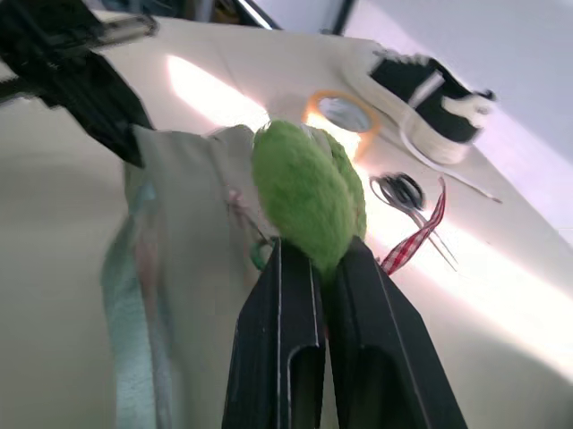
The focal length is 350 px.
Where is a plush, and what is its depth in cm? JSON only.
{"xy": [309, 187], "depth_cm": 7.4}
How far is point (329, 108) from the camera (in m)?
0.48
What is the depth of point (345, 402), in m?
0.07
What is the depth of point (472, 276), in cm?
41.4
